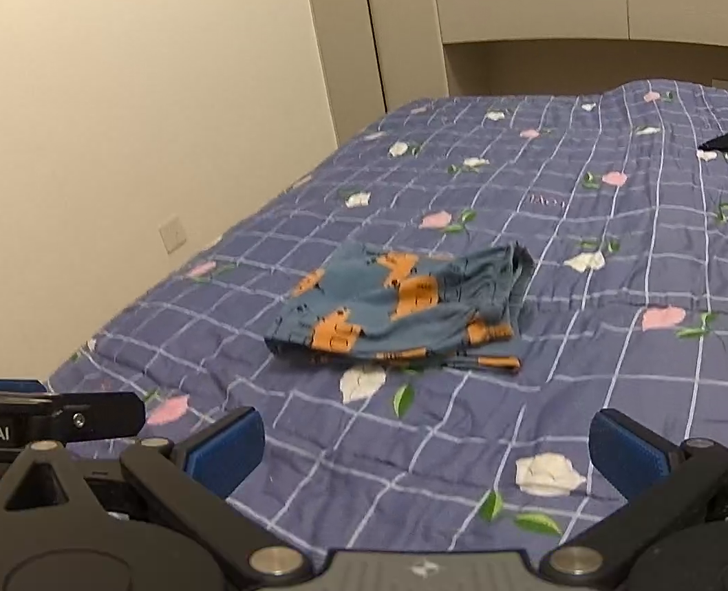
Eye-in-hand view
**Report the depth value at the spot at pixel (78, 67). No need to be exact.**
116 centimeters, roughly.

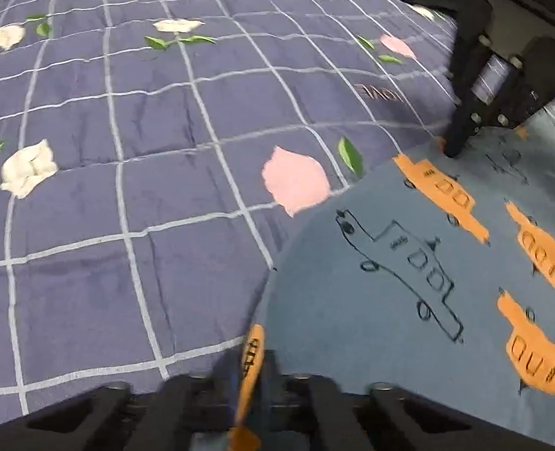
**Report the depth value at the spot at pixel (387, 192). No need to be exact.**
24 centimeters, roughly.

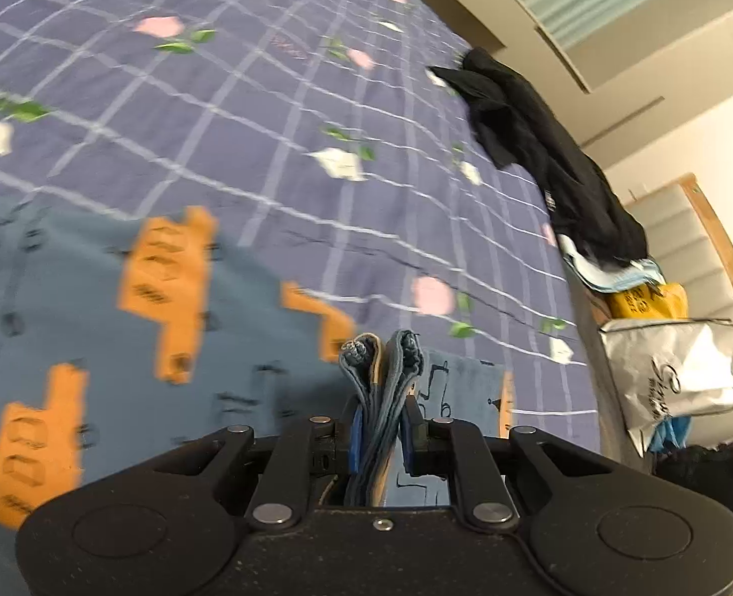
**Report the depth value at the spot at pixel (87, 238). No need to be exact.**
15 centimeters, roughly.

